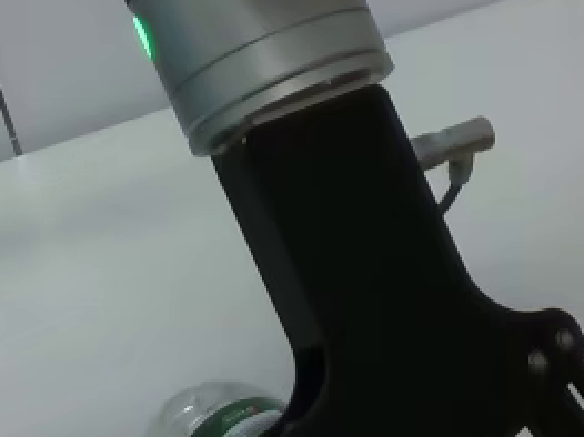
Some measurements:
<question>Between the spot at pixel [207, 271] and the spot at pixel [76, 129], which is further from where the shot was taken?
Options: the spot at pixel [76, 129] | the spot at pixel [207, 271]</question>
<answer>the spot at pixel [76, 129]</answer>
